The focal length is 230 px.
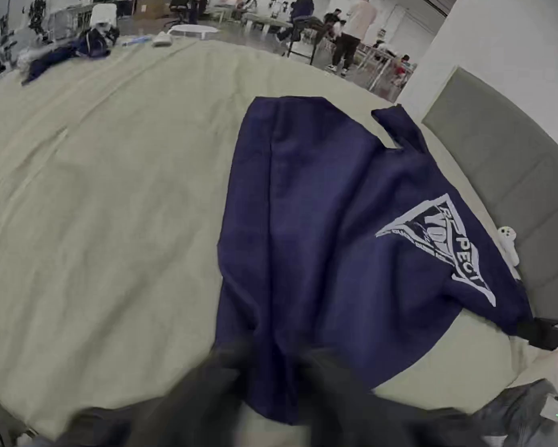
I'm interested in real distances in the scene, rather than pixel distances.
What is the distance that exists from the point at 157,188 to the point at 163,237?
61 mm

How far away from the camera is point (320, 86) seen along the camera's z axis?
0.618m

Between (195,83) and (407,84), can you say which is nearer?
(195,83)

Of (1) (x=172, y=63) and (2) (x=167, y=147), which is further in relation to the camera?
(1) (x=172, y=63)

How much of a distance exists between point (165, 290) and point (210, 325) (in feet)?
0.151

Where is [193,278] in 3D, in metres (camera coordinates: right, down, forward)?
(-0.071, 0.045, 0.176)

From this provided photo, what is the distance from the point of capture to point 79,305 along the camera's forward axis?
0.124 metres

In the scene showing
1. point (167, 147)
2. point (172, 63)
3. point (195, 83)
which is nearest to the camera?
point (167, 147)

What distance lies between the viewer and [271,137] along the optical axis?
313 millimetres

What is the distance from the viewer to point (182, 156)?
0.251m

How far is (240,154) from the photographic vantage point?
0.917ft

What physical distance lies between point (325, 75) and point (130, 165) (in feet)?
2.783

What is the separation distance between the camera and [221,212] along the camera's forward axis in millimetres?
223

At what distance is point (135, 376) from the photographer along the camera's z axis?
115 mm

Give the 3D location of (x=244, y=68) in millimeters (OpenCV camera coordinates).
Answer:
(-90, -422, 527)

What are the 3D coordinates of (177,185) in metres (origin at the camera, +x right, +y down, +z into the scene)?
(-0.106, -0.041, 0.223)

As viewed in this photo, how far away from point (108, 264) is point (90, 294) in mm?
30

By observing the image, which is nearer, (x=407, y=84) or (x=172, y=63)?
(x=172, y=63)

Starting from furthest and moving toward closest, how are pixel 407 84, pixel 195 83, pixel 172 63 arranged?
pixel 407 84 > pixel 172 63 > pixel 195 83

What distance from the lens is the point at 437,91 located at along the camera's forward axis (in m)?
0.864

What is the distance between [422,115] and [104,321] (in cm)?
139.9

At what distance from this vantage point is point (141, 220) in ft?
0.616

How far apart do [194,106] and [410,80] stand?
1572 millimetres
